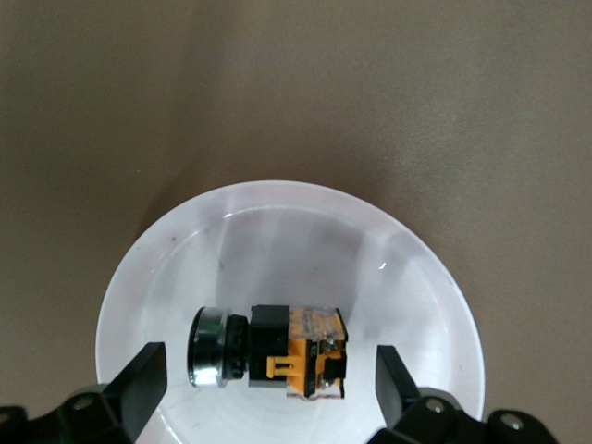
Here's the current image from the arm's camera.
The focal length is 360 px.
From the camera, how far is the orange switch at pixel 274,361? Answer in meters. about 0.149 meters
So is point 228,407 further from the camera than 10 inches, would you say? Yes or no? no
